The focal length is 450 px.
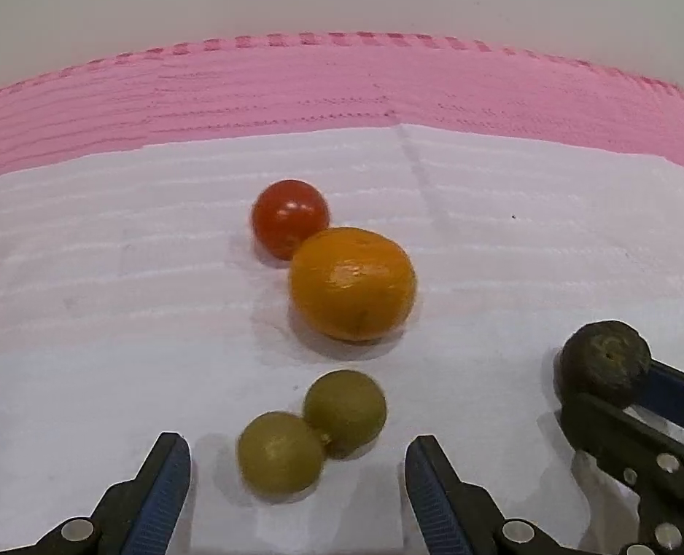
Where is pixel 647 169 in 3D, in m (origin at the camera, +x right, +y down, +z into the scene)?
(0.226, -0.085, 0.268)

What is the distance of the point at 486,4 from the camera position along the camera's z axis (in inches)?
13.33

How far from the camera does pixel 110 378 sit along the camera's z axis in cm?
13.8

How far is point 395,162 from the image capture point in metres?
0.227

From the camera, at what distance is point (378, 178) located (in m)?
0.217

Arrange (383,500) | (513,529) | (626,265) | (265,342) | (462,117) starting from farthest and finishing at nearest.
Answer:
(462,117)
(626,265)
(265,342)
(383,500)
(513,529)

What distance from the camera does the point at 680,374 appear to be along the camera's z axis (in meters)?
0.127

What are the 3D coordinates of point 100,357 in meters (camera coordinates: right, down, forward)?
(-0.086, 0.028, 0.142)

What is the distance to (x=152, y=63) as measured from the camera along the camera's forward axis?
300 millimetres

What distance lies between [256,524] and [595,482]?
0.376 feet

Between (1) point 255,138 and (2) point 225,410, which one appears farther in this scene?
(1) point 255,138

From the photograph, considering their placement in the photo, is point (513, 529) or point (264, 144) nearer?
point (513, 529)

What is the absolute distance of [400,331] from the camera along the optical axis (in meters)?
0.160

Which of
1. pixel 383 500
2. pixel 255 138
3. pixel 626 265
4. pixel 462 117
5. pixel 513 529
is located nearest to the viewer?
pixel 513 529

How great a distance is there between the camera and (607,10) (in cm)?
34.2

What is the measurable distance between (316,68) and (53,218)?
0.673 feet

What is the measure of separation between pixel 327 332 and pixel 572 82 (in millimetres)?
351

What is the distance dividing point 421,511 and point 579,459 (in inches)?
2.84

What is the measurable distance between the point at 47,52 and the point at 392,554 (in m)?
0.424

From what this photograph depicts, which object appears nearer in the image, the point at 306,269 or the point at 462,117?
the point at 306,269

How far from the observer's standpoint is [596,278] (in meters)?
0.188

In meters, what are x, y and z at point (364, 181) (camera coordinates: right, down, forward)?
(0.012, -0.047, 0.215)

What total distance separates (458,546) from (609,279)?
0.166 metres
